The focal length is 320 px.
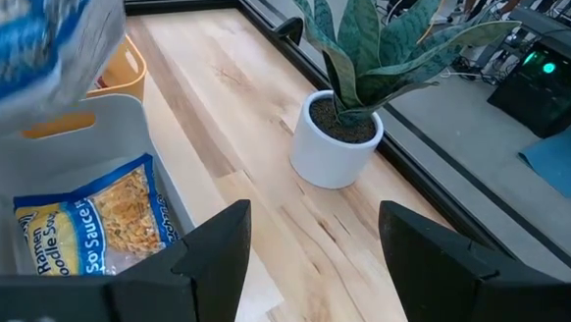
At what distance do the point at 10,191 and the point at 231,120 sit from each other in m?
0.249

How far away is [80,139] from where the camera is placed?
0.313 m

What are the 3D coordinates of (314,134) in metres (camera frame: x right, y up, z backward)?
(0.032, 0.028, -0.346)

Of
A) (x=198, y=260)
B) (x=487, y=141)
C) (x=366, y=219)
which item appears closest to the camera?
(x=198, y=260)

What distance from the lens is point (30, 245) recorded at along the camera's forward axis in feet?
0.774

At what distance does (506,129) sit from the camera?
208.5 centimetres

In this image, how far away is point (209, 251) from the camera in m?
0.068

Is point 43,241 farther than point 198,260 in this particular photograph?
Yes

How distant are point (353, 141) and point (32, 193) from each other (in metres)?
0.333

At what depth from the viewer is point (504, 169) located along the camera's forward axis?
1.803m

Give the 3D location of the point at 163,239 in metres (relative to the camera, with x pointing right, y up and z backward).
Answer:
(-0.103, -0.066, -0.264)

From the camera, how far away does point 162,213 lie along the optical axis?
281 mm

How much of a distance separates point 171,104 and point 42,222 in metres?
0.229

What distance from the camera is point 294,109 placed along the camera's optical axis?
19.10 inches

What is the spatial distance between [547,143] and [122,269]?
2.562 meters

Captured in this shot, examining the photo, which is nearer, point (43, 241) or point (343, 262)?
point (43, 241)

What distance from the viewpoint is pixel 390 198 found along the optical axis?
1.321ft

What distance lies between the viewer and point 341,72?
277mm

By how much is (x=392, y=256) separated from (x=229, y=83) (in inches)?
17.40

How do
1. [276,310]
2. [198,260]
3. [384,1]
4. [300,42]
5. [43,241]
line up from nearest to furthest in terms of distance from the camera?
[198,260] → [43,241] → [276,310] → [300,42] → [384,1]

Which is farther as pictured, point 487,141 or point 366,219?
point 487,141

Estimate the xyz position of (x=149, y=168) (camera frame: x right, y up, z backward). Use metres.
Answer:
(-0.128, -0.007, -0.296)

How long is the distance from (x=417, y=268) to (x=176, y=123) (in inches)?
15.10
